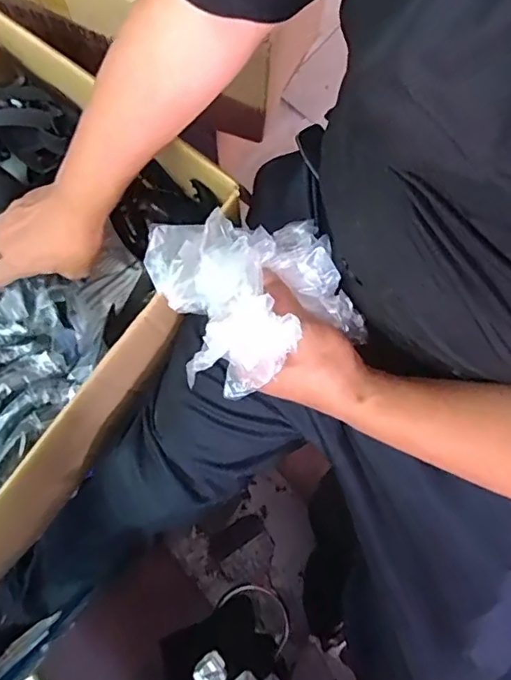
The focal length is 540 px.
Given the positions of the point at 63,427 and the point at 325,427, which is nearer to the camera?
the point at 63,427

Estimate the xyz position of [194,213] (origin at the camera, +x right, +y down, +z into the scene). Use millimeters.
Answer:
(-71, -149, 623)

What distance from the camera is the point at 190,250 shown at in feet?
1.49

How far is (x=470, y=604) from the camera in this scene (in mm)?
468

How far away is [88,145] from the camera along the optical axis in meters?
0.44

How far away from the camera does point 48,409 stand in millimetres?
576

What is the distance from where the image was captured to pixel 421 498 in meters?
0.51

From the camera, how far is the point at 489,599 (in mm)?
467

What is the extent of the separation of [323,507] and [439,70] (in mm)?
799

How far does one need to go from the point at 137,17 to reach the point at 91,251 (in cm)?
21.0

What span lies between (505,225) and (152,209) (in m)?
0.42

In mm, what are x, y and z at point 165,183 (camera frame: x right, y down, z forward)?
(-105, -182, 616)

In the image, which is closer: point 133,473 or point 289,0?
point 289,0

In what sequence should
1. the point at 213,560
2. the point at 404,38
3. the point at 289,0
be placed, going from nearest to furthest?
the point at 404,38 < the point at 289,0 < the point at 213,560

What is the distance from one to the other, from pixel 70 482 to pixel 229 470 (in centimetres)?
17.6

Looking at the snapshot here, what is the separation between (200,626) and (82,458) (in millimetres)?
236

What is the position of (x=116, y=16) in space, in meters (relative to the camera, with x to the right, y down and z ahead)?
(-0.144, -0.336, 0.540)

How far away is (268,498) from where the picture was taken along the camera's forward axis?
3.219ft

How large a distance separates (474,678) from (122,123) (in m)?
0.54

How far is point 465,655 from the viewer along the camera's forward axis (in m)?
0.47

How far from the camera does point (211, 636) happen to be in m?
0.62

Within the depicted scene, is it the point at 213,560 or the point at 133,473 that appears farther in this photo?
the point at 213,560

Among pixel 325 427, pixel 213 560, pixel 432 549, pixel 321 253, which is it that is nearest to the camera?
pixel 321 253
